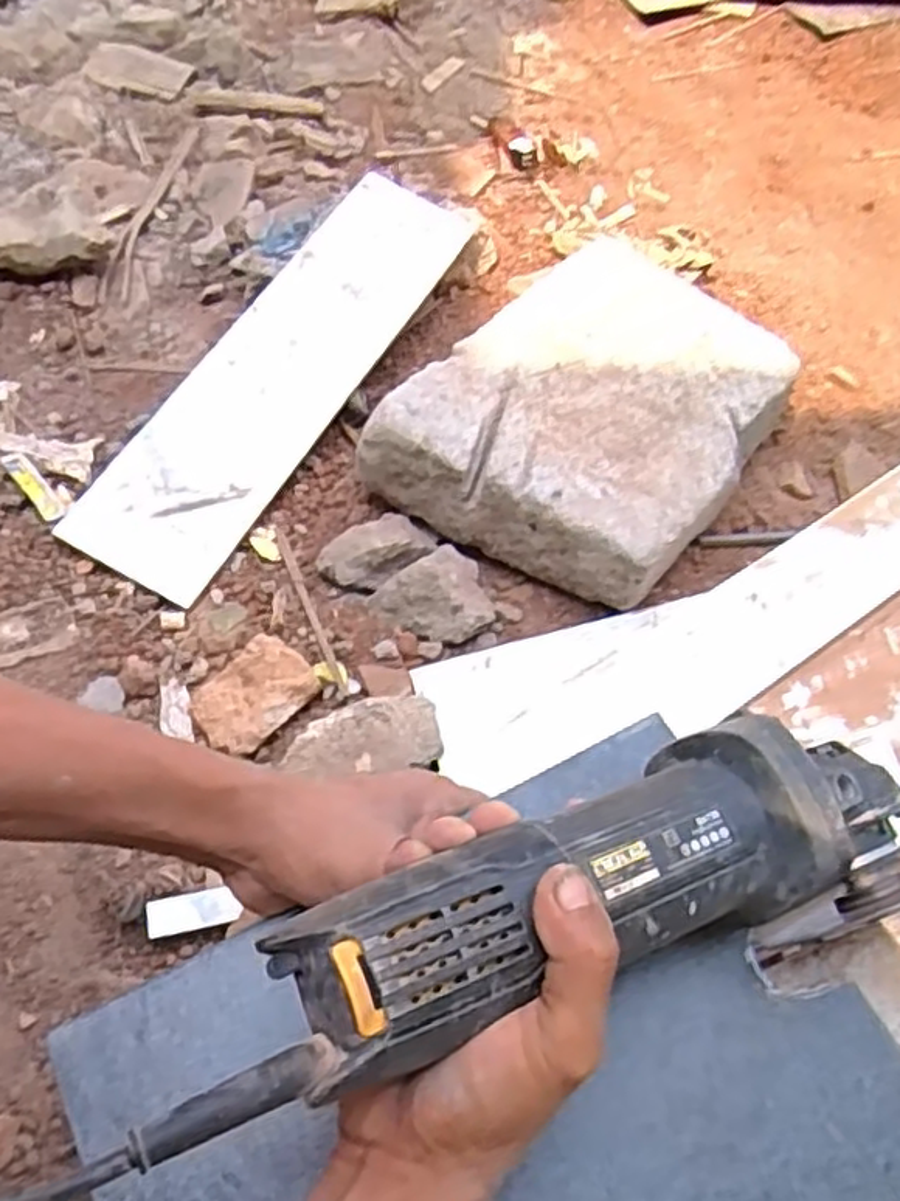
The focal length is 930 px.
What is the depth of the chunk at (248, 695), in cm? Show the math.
Edge pixels: (206, 742), (302, 654)
Real span ≈ 7.4 cm
Span in the image = √((302 - 206)² + (742 - 654)²) = 130 px
Distance = focal length · real span / span in the image = 930 · 7.4 / 130 = 52.9 cm
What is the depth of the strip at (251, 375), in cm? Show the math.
Edge pixels: (411, 193), (118, 574)
Real span ≈ 33.7 cm
Span in the image = √((411 - 118)² + (574 - 193)²) = 481 px
Distance = focal length · real span / span in the image = 930 · 33.7 / 481 = 65.2 cm
